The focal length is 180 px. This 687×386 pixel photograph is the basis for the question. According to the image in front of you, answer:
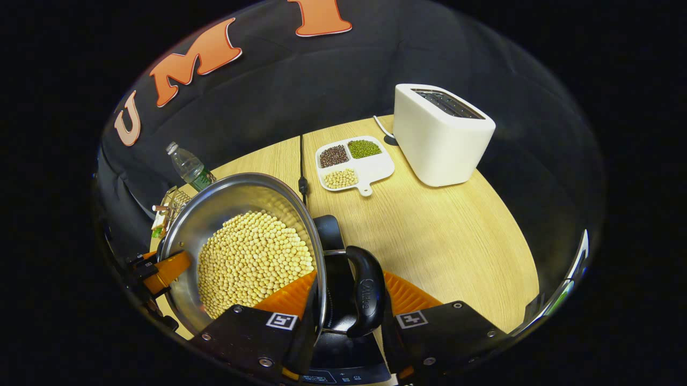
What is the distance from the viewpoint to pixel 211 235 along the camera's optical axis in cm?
19.5

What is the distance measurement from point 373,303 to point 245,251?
162 mm

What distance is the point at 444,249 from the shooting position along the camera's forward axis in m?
0.207

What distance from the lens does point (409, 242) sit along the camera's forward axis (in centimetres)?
22.5

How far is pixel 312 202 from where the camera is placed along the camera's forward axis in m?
0.290

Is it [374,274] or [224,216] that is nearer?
[374,274]

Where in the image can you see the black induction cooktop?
(335, 268)

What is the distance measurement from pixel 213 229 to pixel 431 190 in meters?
0.356

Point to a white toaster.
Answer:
[440, 131]

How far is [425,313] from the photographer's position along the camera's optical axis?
59 mm

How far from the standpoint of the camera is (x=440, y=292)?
17.1 centimetres

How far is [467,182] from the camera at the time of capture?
0.868ft

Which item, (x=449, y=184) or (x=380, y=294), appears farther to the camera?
(x=449, y=184)

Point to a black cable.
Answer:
(302, 160)

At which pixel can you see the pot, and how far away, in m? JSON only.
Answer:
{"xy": [225, 206], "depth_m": 0.197}

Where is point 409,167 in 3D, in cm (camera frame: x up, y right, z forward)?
(6.4, 12.5, 30.7)

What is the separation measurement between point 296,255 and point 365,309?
101mm

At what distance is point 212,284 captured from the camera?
14.8 centimetres

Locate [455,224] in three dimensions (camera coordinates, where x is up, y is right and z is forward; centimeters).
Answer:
(-4.9, 17.3, 22.4)

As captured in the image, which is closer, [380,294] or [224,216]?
[380,294]

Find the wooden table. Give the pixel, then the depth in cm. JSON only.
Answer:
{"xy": [456, 241], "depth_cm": 20.9}

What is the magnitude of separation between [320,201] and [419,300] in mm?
236
